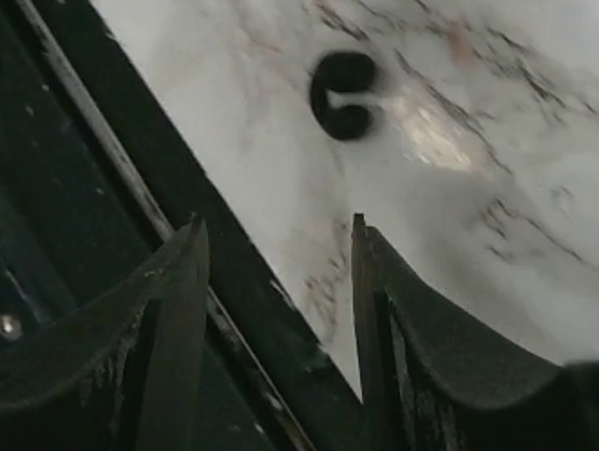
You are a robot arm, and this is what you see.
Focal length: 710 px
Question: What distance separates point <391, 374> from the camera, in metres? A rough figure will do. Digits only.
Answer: 0.09

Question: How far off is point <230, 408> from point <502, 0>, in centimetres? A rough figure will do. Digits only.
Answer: 16

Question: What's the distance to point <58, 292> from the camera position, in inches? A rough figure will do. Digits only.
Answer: 11

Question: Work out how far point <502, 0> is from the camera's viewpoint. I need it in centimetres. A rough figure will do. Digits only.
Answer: 19

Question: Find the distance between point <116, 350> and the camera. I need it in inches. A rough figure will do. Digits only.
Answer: 3

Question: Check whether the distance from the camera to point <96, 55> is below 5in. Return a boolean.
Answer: false

